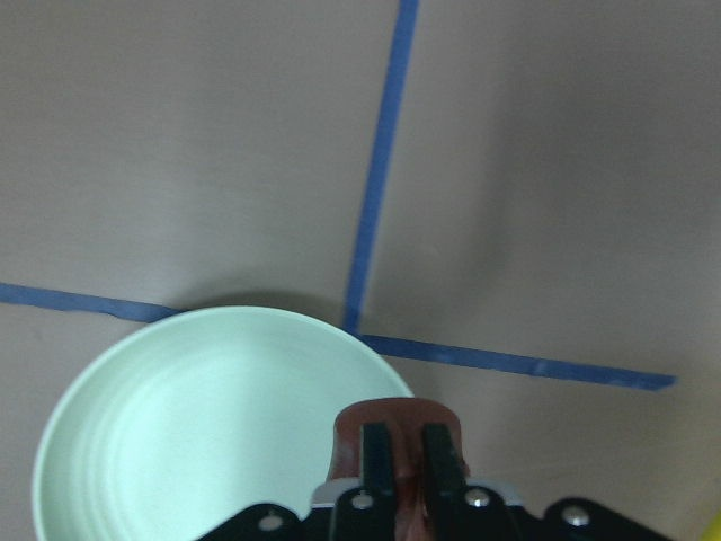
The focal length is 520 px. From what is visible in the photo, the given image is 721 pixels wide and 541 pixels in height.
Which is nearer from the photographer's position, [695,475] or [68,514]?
[68,514]

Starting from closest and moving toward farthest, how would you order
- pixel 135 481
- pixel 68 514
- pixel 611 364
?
pixel 68 514
pixel 135 481
pixel 611 364

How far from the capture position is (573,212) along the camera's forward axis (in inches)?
11.30

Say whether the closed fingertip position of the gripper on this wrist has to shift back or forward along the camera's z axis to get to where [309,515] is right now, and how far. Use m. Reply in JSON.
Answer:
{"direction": "back", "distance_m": 0.042}

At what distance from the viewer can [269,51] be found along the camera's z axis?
0.264 m

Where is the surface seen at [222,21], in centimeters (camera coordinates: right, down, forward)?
(-7.0, -12.5, 26.0)

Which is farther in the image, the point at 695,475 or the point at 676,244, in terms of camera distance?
the point at 695,475

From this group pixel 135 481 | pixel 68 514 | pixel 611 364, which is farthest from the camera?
pixel 611 364

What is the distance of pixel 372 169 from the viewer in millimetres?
276

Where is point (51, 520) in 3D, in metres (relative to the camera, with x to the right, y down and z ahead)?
(-0.151, 0.120, 0.252)

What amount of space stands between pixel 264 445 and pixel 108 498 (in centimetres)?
8.4

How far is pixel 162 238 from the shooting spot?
272 millimetres

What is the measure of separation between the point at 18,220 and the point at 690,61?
1.189 ft

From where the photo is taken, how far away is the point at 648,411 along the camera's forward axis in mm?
307

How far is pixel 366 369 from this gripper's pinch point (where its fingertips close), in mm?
103

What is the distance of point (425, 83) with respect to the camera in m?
0.272

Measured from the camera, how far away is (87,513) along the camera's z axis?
0.265 metres

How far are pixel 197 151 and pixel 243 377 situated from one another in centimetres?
12.0

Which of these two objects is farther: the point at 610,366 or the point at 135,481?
the point at 610,366

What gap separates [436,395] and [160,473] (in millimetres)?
157

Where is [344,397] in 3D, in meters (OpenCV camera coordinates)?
(-0.010, 0.065, 0.273)

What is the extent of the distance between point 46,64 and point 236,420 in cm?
20.5

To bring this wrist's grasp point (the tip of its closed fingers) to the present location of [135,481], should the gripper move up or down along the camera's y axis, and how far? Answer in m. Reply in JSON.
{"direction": "down", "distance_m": 0.055}

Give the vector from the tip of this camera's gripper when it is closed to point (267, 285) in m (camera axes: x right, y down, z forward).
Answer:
(-0.064, -0.050, 0.119)

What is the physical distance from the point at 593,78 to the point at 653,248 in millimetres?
100

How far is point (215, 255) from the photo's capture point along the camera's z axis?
0.902ft

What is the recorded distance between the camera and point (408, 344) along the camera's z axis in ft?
0.951
